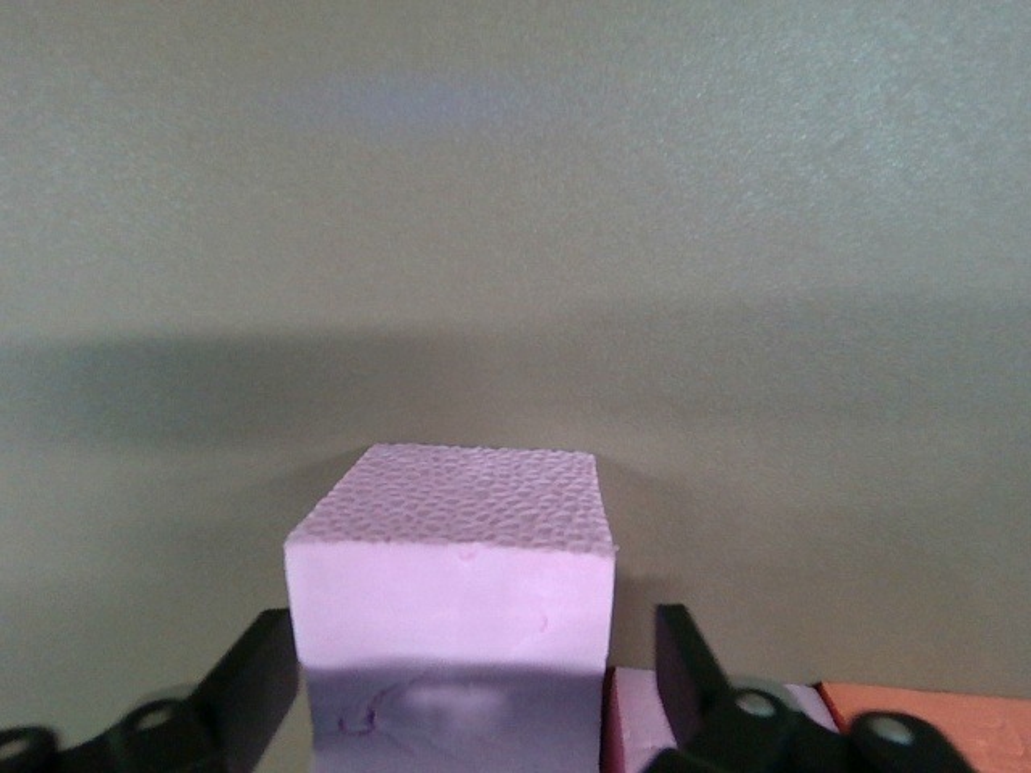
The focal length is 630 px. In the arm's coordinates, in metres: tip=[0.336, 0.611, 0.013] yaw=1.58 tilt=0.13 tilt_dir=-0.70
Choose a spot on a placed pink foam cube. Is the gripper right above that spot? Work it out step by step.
Placed pink foam cube: at (459, 620)
Going straight down, the gripper lands at: (478, 615)
Offset right in the picture ≈ 0.003 m
Offset up in the picture ≈ 0.028 m
Picture right, in the arm's axes = (cos(yaw), sin(yaw)) = (cos(1.58), sin(1.58)) = (-0.009, 1.000)
Picture up, in the arm's axes = (-sin(yaw), cos(yaw)) = (-1.000, -0.009)
Move = offset right · picture right + offset up · picture up = 0.003 · (-0.009, 1.000) + 0.028 · (-1.000, -0.009) = (-0.028, 0.003) m
Target = tip + move = (0.336, 0.611) + (-0.028, 0.003) = (0.308, 0.614) m
Distance to move = √((-0.028)² + 0.003²) = 0.028 m
Lined up (within 0.02 m)? 0.028 ≥ 0.02, so no
